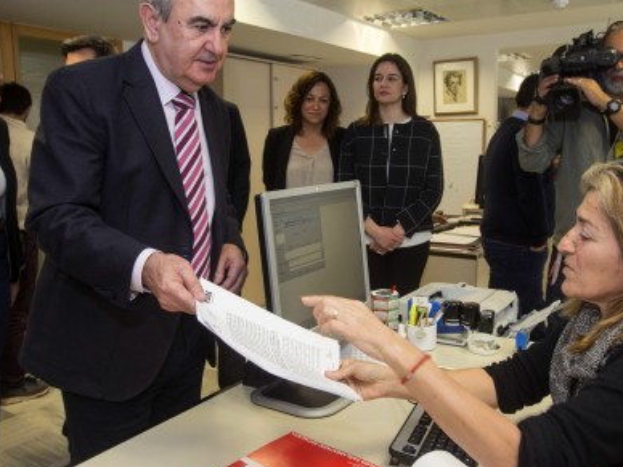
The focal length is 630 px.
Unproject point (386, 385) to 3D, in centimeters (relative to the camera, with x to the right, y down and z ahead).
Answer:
(14, 28, 116)

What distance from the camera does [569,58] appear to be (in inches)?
85.1

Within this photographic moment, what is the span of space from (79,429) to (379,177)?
1744 mm

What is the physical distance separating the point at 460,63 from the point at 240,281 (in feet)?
17.5

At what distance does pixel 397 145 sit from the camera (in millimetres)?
2764

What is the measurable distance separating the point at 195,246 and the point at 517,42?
17.4 ft

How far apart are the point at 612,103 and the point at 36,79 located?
369cm

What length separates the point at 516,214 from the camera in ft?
8.79

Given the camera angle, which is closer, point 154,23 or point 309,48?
point 154,23

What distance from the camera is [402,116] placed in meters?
2.83

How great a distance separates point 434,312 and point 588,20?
434 cm

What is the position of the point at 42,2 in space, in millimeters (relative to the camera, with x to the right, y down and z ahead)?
(-1510, -1300, 3671)

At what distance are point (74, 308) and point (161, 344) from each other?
0.19 meters

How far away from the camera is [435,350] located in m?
1.83

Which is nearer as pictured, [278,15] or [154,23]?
[154,23]

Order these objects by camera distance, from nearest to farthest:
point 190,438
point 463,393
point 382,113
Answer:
point 463,393 → point 190,438 → point 382,113

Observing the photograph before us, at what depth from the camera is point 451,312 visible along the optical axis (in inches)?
78.2

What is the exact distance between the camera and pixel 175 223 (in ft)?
4.42

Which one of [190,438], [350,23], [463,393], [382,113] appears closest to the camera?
[463,393]

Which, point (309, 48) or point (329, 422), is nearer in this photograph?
point (329, 422)

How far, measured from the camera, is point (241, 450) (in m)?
1.21

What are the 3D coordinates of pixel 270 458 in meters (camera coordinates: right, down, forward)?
(-0.08, 0.42, 1.17)

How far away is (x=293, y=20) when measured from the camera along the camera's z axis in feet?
15.4
